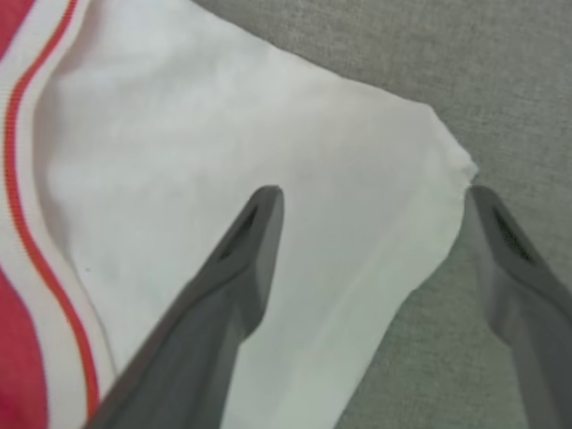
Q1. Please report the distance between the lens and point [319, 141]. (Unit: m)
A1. 0.138 meters.

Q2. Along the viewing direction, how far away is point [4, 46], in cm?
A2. 13.7 centimeters.

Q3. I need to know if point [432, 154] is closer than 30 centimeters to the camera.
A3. Yes.

